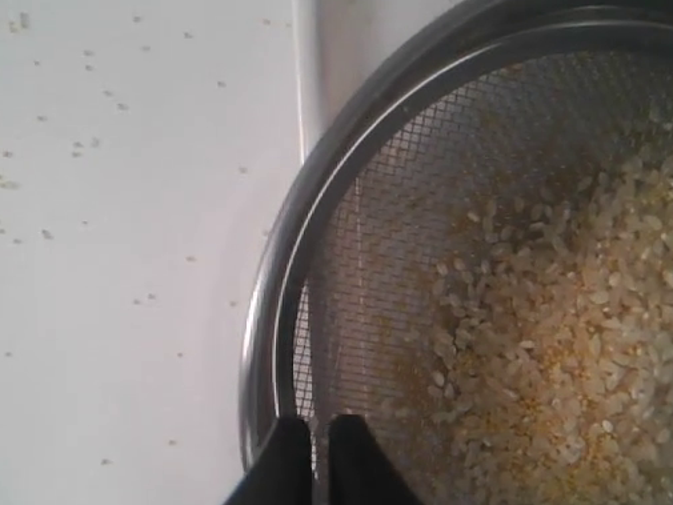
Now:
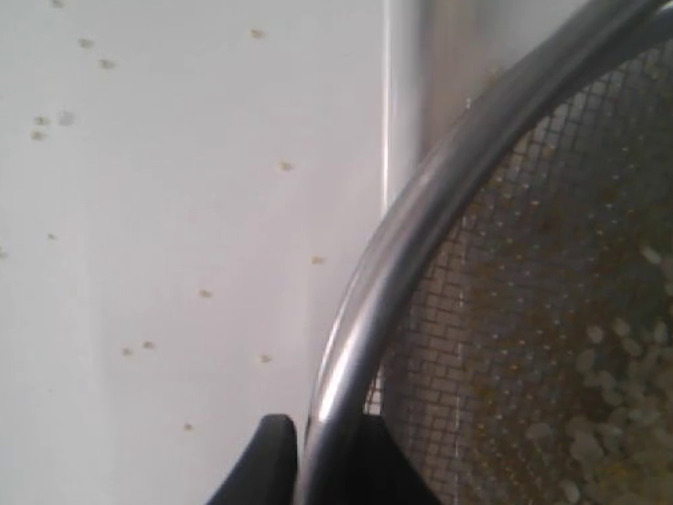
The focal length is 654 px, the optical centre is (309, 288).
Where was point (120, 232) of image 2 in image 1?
[131, 219]
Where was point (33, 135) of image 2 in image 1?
[72, 155]
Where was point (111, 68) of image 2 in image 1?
[124, 110]
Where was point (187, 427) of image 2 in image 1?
[179, 355]
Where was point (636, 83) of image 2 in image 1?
[457, 110]
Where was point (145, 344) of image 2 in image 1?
[149, 296]
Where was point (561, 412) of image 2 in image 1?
[427, 322]
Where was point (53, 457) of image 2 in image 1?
[84, 380]
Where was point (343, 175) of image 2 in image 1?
[281, 176]
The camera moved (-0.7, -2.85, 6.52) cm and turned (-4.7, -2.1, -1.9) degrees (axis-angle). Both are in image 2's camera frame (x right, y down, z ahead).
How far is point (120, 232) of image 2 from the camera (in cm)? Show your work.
Match in image 1: (131, 219)
Lens distortion: small
With the camera's turn undone = (131, 219) rotated by (4.7, 2.1, 1.9) degrees = (158, 160)
Shift in y = 160 - 232 = -72 px
Pixels from centre = 160 - 288 = -128 px
Depth = (focal length * move down - pixels from centre * move ahead) / shift = (654 * (-2.85) - (-128) * 6.52) / (-72) = (-1863.9 - (-834.56)) / (-72) = -1029.34 / (-72) = 14.3 cm
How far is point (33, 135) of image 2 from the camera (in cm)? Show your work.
Match in image 1: (72, 155)
Lens distortion: small
With the camera's turn undone = (72, 155) rotated by (4.7, 2.1, 1.9) degrees = (100, 93)
Shift in x = 100 - 33 = 67 px
Pixels from centre = 100 - 309 = -209 px
Depth = (focal length * move right - pixels from centre * move ahead) / shift = (654 * (-0.7) - (-209) * 6.52) / 67 = (-457.8 - (-1362.68)) / 67 = 904.88 / 67 = 13.5 cm
